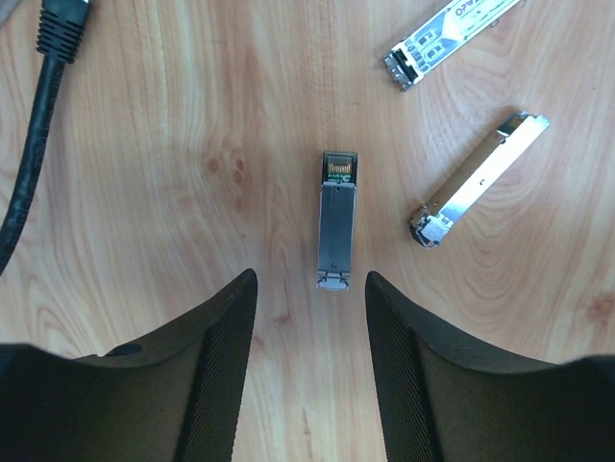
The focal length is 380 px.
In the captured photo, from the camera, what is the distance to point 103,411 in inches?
1.91

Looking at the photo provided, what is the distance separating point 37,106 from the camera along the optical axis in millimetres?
133

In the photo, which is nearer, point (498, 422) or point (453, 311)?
point (498, 422)

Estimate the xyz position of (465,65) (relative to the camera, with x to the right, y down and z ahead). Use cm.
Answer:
(5.2, -5.8, 12.9)

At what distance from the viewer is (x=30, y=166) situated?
0.14 meters

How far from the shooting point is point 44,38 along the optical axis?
12.6 centimetres

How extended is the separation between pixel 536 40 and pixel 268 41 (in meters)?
0.09

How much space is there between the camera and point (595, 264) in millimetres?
153

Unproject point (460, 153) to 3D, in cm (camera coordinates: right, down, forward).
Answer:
(5.5, -3.0, 14.1)

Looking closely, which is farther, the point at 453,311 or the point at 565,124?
the point at 453,311

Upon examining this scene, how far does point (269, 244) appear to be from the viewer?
0.16 metres

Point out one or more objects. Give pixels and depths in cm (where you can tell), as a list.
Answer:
- silver plug (337,219): 14.6 cm
- black cable (38,115)

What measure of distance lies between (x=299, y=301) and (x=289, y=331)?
1.8cm

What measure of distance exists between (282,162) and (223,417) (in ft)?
0.30

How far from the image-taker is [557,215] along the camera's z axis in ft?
0.48

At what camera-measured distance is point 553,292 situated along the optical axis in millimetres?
159

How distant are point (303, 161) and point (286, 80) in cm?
3.0

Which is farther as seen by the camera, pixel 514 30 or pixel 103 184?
pixel 103 184
